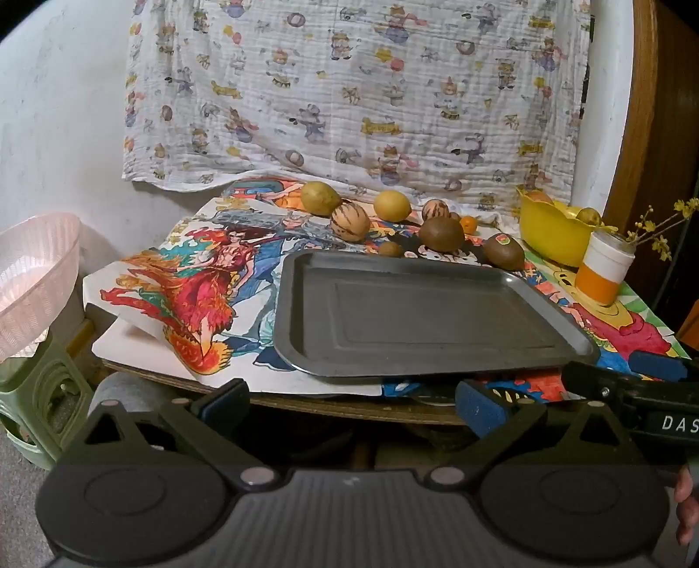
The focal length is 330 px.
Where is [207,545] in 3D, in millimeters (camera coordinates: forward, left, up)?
(36, 23, -38)

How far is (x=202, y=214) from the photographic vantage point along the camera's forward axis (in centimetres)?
41.9

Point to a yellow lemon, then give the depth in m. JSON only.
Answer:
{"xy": [392, 206], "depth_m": 0.514}

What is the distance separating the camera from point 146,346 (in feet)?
0.684

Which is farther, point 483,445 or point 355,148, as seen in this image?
point 355,148

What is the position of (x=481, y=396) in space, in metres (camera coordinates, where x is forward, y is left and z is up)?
(0.111, -0.048, -0.035)

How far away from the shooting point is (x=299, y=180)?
1.893ft

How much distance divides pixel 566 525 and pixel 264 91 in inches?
26.05

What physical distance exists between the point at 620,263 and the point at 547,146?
1.060 ft

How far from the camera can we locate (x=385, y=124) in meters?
0.521

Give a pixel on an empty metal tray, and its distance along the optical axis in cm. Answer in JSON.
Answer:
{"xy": [420, 315], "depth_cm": 30.1}

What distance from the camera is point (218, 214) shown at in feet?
1.408

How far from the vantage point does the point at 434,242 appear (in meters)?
0.442

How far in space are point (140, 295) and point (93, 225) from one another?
74.3 cm

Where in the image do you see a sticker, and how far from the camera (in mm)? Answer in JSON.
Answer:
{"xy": [503, 240], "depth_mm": 429}

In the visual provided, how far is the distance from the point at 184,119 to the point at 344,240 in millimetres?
448

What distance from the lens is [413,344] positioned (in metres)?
0.260

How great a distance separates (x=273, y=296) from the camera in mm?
299

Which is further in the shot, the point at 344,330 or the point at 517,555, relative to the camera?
the point at 344,330

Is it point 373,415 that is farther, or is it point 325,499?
point 373,415

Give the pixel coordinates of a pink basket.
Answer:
[31,275]

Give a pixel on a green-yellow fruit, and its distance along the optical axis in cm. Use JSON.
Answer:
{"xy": [320, 198], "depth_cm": 48.5}

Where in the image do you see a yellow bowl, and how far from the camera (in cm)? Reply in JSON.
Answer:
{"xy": [553, 232], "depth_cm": 46.8}
